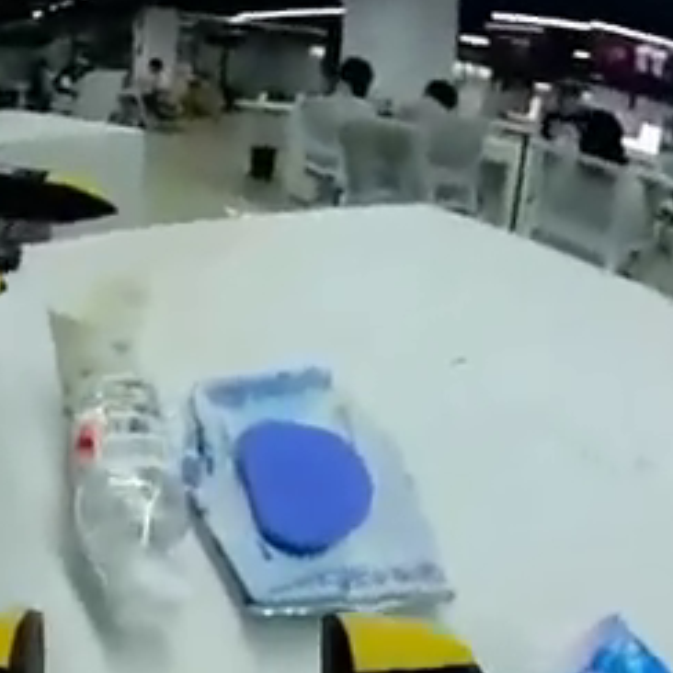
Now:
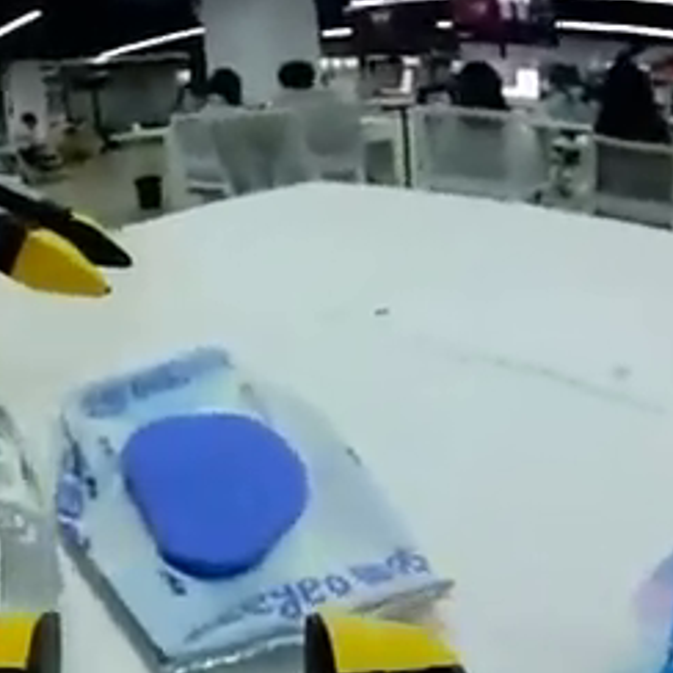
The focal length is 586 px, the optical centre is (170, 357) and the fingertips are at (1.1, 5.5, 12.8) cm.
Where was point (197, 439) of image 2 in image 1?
[295, 444]
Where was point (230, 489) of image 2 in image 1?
[314, 489]
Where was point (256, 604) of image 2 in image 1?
[321, 577]
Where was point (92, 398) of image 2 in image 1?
[217, 390]
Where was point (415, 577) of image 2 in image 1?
[432, 584]
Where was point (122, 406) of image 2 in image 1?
[241, 402]
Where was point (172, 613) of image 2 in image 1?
[261, 572]
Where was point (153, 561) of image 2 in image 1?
[251, 531]
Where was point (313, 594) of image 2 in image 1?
[361, 579]
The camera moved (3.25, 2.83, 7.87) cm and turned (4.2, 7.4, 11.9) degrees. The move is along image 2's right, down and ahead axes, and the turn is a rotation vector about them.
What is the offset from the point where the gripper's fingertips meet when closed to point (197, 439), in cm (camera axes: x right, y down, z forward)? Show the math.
In image 1: (295, 444)
Lens distortion: too large to triangulate
Depth ≈ 28.7 cm
Right of the camera = (x - centre x) × depth / focal length = (197 - 170) × 28.7 / 586 = 1.3 cm
Down from the camera = (y - centre y) × depth / focal length = (439 - 357) × 28.7 / 586 = 4.0 cm
Offset = (right, down, depth) - fingertips = (1.3, 4.0, 28.7) - (1.1, 5.5, 12.8) = (0.2, -1.5, 15.9) cm
Would closing now pinch that exact spot? no
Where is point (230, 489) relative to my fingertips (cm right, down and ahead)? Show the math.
In image 1: (314, 489)
Lens distortion: too large to triangulate
Depth ≈ 25.1 cm
Right of the camera = (x - centre x) × depth / focal length = (230 - 170) × 25.1 / 586 = 2.6 cm
Down from the camera = (y - centre y) × depth / focal length = (489 - 357) × 25.1 / 586 = 5.7 cm
Offset = (right, down, depth) - fingertips = (2.6, 5.7, 25.1) - (1.1, 5.5, 12.8) = (1.5, 0.2, 12.3) cm
Would closing now pinch that exact spot? no
